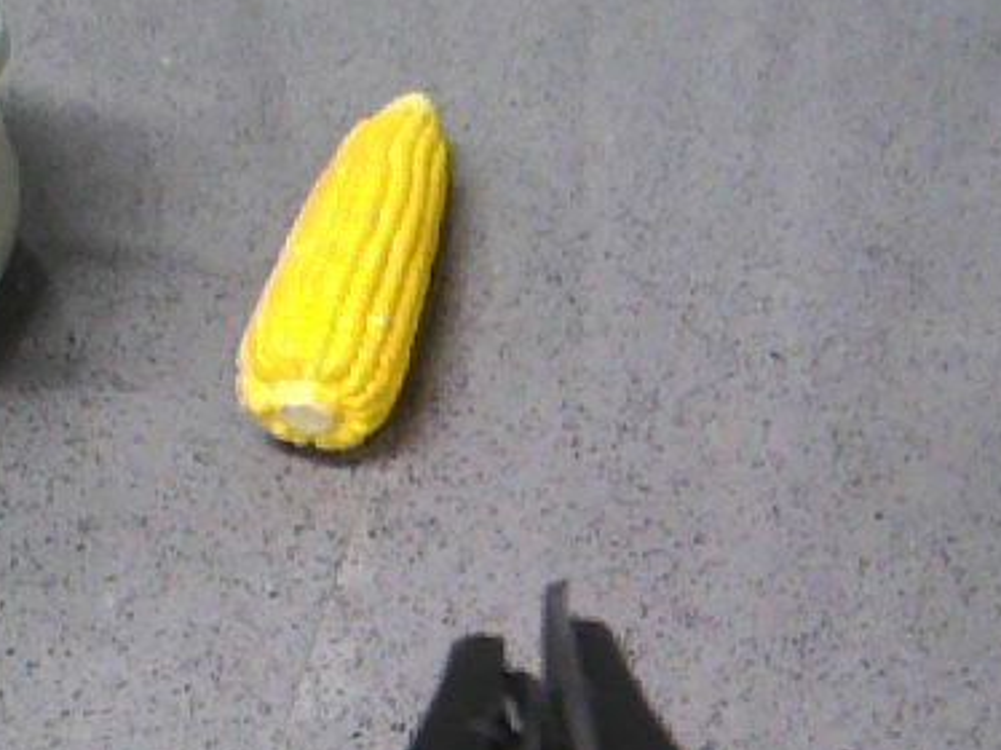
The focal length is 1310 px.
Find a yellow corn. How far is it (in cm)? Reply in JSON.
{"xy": [325, 349], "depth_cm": 38.9}
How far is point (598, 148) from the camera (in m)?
0.545
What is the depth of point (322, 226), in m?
0.431
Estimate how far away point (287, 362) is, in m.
0.390
